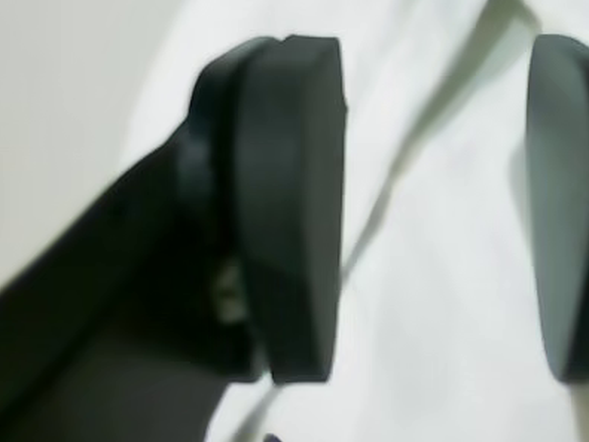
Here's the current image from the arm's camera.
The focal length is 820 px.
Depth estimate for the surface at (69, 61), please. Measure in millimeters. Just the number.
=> 312
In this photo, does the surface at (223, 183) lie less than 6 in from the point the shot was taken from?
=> yes
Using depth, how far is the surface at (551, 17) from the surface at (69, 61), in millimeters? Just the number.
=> 201
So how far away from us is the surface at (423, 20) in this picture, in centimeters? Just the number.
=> 18.0
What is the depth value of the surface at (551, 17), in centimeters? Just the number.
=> 16.1
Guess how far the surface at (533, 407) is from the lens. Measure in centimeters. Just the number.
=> 17.4
